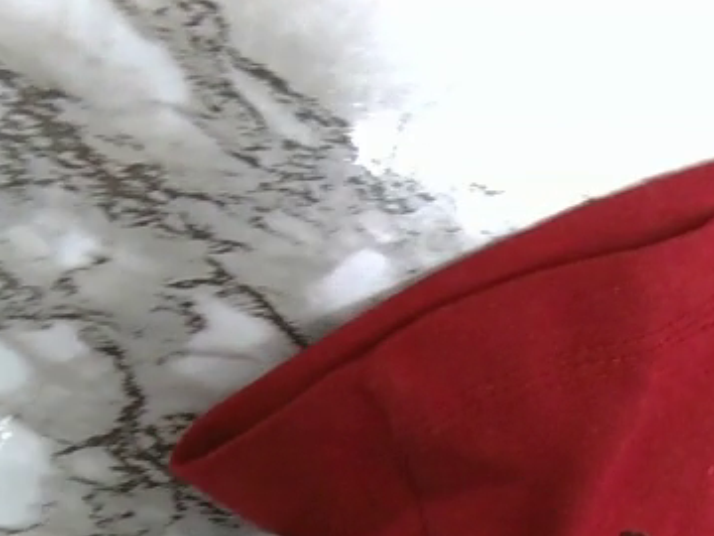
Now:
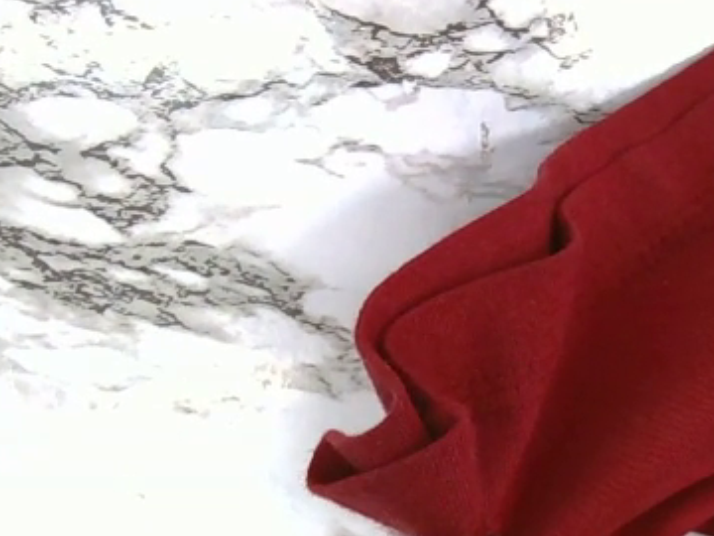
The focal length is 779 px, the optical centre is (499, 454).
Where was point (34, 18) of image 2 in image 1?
[89, 499]
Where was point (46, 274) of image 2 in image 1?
out of view
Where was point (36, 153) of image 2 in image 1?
out of view
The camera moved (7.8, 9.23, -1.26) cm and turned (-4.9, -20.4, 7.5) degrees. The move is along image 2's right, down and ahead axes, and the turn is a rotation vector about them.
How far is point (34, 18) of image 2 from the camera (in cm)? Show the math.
Match in image 1: (89, 499)
Lens distortion: small
With the camera's turn undone = (89, 499) rotated by (4.9, 20.4, -7.5) degrees = (403, 461)
Disparity in y = 461 - 18 = 443 px
Pixels from centre = 461 - 454 = 7 px
Depth = (focal length * move down - pixels from centre * move ahead) / disparity = (779 * 9.23 - 7 * (-1.26)) / 443 = (7190.17 - (-8.82)) / 443 = 7198.99 / 443 = 16.3 cm
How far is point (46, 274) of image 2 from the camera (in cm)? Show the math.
Match in image 1: out of view, so can't triangulate
Estimated depth ≈ 18.2 cm
